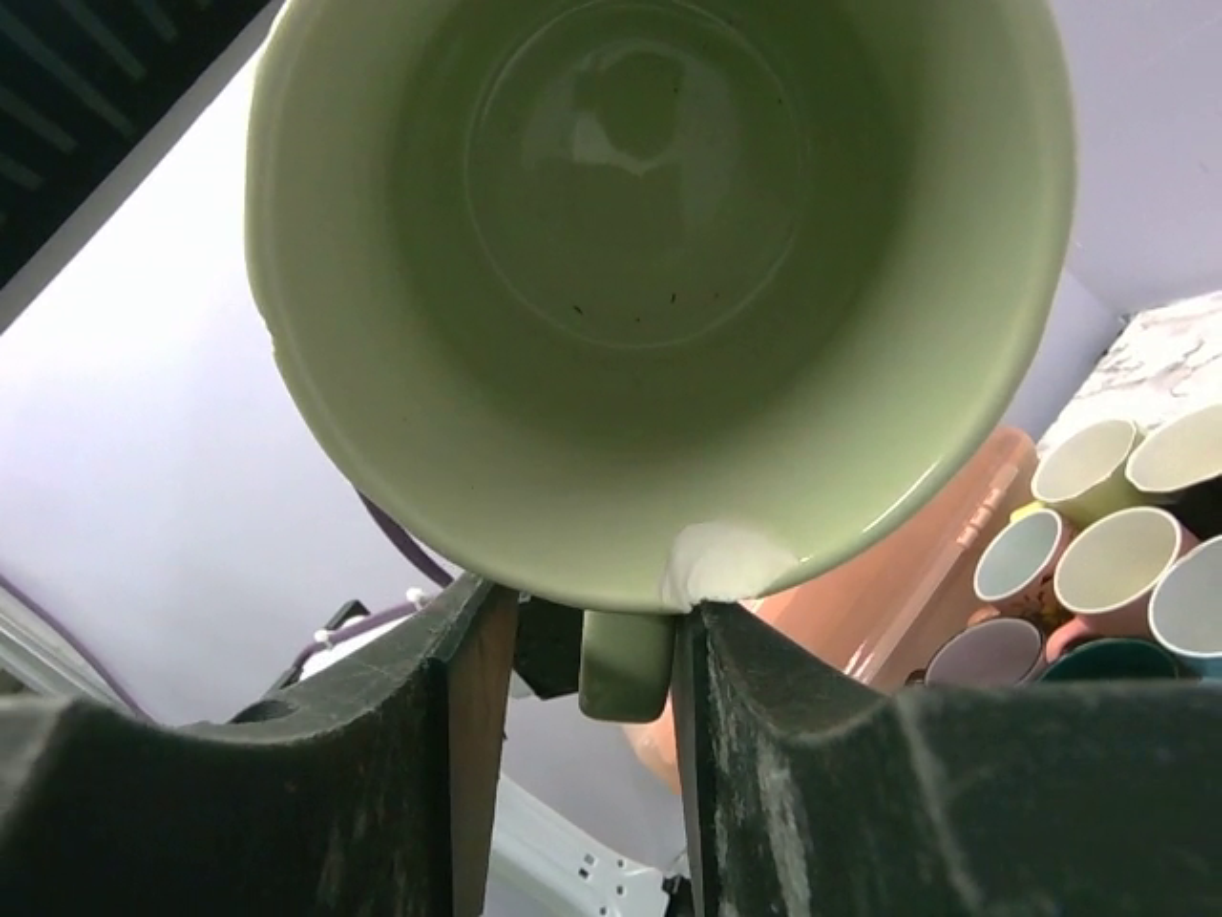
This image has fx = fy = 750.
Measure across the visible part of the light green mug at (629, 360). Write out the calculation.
Real size ≈ 9.8 cm
Endpoints: (277, 360), (1028, 360)
Size in pixels = 1028 − 277 = 751 px
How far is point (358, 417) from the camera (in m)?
0.102
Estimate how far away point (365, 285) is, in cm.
11.4
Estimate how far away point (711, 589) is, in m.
0.109
